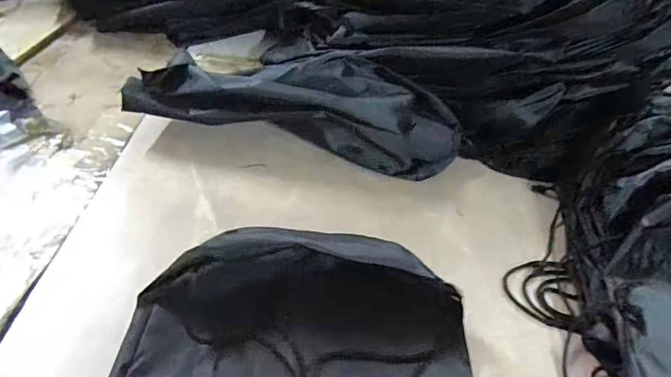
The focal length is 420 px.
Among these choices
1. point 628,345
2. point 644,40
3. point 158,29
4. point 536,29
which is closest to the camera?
point 628,345

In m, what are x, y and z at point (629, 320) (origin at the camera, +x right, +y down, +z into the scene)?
(0.273, 0.122, 0.394)

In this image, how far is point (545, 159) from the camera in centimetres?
57.6

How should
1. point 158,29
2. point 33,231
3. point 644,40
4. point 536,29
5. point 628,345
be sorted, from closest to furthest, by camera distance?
point 628,345
point 33,231
point 536,29
point 644,40
point 158,29

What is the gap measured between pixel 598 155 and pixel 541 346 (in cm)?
27.7

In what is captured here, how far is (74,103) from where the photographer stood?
2.065 ft

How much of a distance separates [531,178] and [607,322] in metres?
0.230

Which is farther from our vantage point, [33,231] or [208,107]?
[208,107]

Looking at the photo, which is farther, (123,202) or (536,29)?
(536,29)

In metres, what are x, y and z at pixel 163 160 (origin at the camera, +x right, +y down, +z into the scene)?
(-0.218, -0.036, 0.536)

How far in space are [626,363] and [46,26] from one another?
1001 millimetres

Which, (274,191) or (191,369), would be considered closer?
(191,369)

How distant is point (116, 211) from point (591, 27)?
0.593 meters

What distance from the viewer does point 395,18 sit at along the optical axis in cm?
60.1

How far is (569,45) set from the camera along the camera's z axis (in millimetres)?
526

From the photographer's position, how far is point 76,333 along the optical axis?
0.364m

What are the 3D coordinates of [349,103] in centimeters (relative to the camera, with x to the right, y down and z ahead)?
(1.8, -10.7, 53.5)

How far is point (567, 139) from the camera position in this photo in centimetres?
57.1

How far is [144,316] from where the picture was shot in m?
0.362

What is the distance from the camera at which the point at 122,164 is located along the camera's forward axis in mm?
524

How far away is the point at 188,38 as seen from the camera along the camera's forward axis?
790 millimetres

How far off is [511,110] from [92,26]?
2.511ft

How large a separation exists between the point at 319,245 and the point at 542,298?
24.1cm
